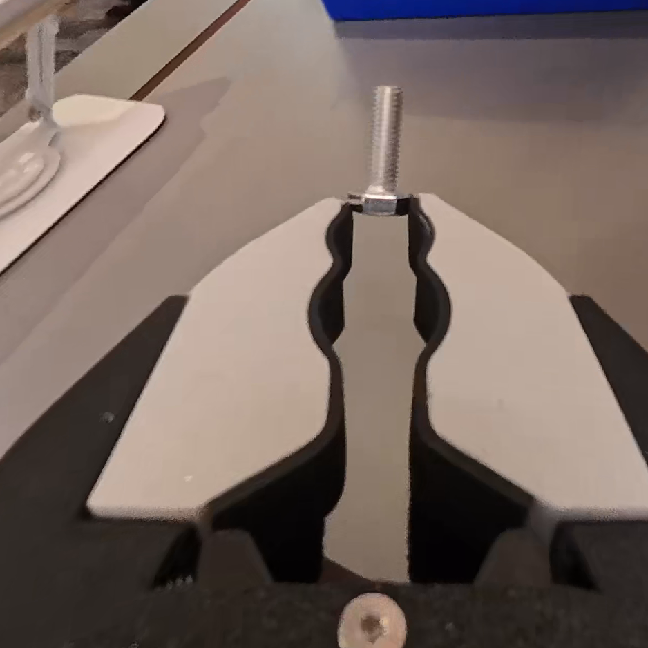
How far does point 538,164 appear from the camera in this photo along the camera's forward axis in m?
0.270

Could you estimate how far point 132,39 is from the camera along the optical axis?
1.878ft

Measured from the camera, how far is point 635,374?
3.05 inches

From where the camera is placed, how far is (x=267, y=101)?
403 mm

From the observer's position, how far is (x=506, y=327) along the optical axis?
8.7cm

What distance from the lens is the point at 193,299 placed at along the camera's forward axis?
0.097 m

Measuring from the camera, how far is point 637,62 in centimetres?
28.4

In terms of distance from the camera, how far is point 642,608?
0.056 m

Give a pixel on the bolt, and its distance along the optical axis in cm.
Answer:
(385, 148), 12.5 cm
